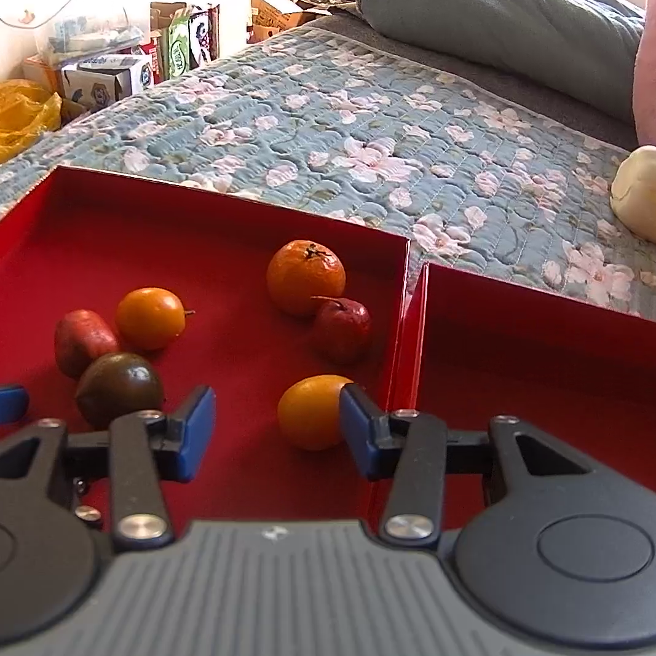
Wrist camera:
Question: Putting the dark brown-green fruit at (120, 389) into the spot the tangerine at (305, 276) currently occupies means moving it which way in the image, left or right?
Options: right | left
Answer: right

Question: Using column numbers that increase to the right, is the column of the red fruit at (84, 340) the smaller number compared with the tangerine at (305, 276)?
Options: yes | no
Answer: yes

